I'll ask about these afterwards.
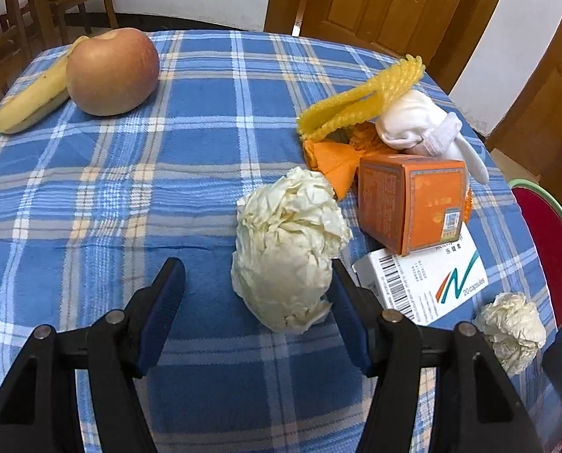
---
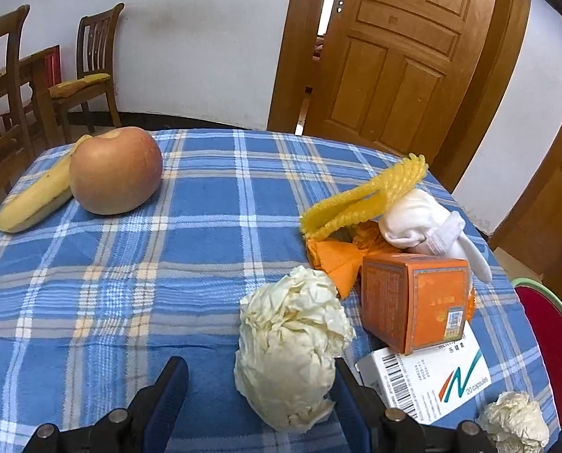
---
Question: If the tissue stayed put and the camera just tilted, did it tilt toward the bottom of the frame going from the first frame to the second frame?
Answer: no

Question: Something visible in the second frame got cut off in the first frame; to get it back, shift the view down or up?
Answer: up

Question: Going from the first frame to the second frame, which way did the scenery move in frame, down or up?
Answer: down

